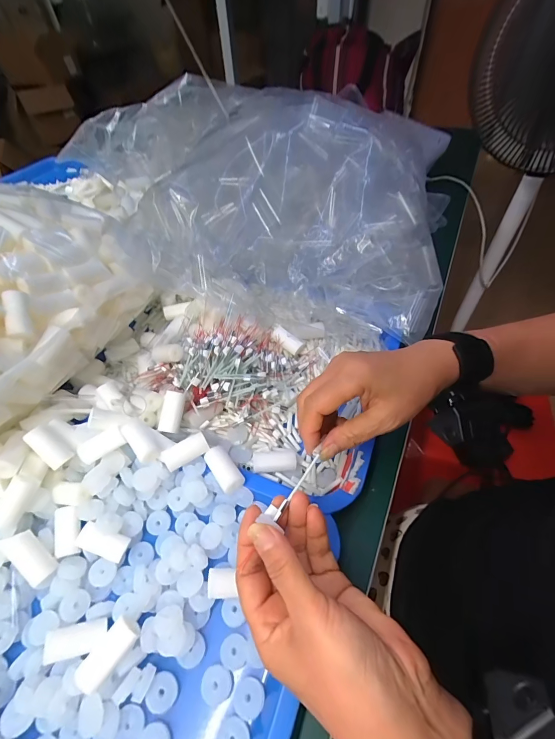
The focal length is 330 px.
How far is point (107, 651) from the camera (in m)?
0.222
